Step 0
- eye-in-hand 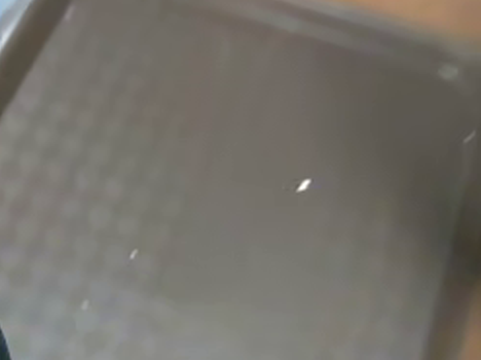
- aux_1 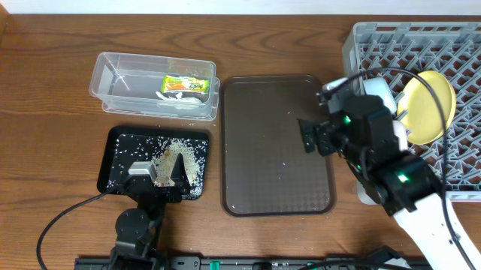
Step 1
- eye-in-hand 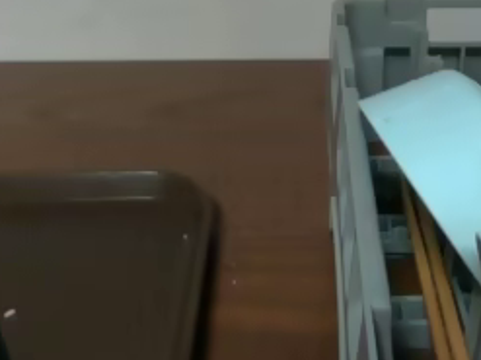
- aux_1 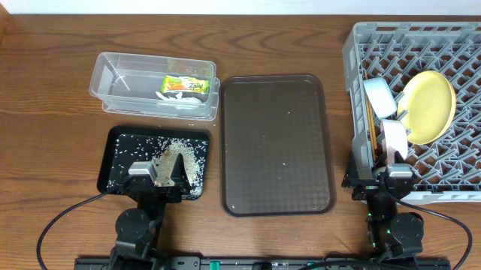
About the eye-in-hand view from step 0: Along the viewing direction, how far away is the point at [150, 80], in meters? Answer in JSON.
{"result_m": 0.391}

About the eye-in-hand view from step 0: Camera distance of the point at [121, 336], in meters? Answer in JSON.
{"result_m": 0.339}

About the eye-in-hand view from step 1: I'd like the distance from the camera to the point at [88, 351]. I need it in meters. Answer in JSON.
{"result_m": 0.321}

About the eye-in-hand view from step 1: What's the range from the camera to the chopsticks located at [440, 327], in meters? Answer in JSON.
{"result_m": 0.291}

